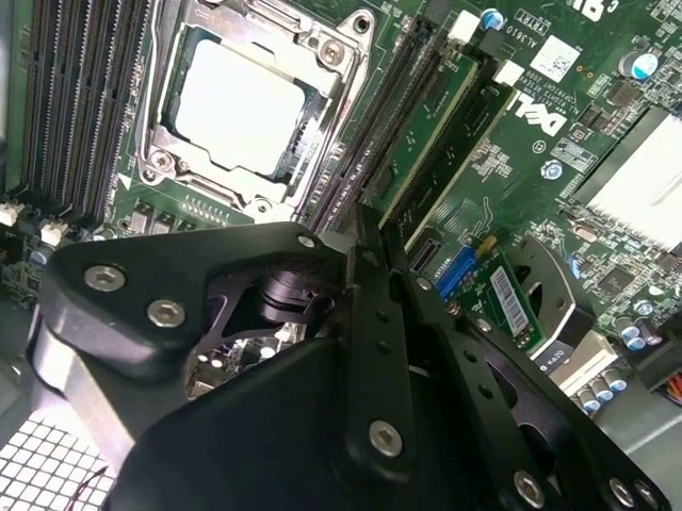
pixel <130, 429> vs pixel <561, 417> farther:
Pixel <561, 417>
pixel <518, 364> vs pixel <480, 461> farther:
Pixel <518, 364>
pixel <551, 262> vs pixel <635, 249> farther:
Pixel <635, 249>
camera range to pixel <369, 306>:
9.5 centimetres
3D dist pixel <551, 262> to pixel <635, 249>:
7.3 centimetres
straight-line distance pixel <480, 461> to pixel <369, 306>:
3.9 centimetres
